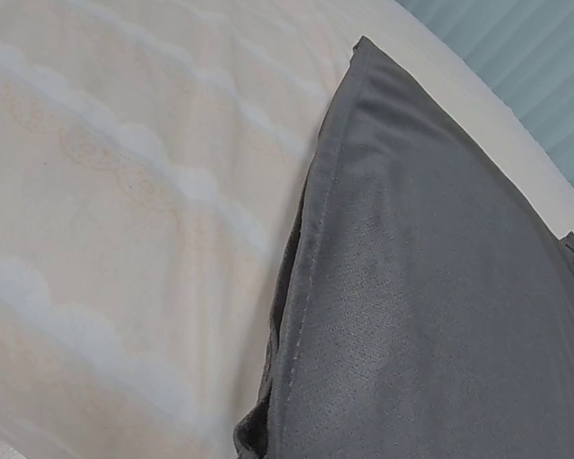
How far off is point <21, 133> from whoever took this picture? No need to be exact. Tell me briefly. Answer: 11 centimeters.
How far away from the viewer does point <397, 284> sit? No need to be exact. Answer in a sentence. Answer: It's 18 centimeters away.
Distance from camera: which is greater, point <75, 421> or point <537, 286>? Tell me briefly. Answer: Point <537, 286>, by depth.
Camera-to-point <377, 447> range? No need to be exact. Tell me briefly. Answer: Roughly 12 centimeters from the viewpoint.
